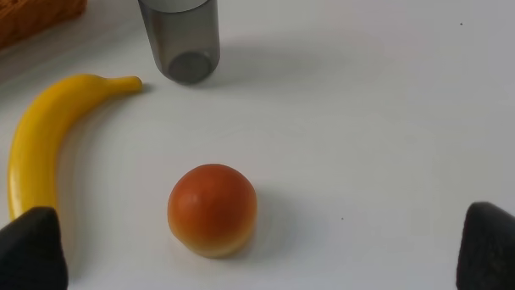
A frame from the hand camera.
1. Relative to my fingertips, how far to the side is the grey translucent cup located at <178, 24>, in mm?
Should be 58 mm left.
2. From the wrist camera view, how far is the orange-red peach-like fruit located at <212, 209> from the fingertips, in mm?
approx 233 mm
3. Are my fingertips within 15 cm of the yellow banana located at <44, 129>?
no
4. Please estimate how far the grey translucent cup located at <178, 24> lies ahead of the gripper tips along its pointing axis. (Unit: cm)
32.7 cm.
